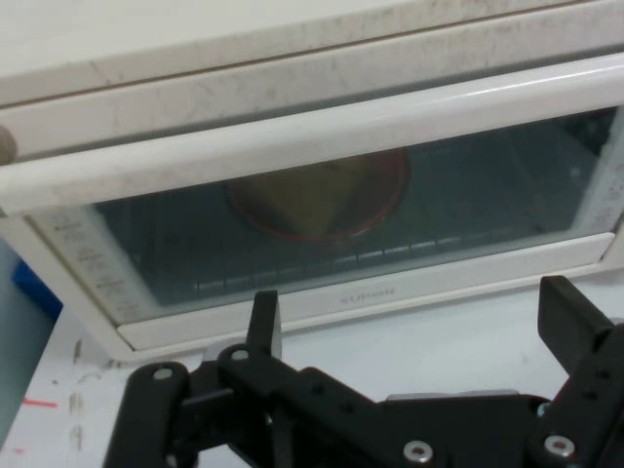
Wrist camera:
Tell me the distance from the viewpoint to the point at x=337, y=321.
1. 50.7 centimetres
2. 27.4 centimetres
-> 1.
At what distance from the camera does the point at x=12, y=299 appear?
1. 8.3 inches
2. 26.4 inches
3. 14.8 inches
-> 2.
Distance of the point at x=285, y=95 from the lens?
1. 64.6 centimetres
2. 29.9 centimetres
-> 2.
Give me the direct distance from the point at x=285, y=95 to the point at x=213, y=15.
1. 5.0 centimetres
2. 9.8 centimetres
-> 1.
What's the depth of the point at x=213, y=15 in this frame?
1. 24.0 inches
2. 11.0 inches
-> 2.
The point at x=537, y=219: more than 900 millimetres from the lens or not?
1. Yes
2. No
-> 2.
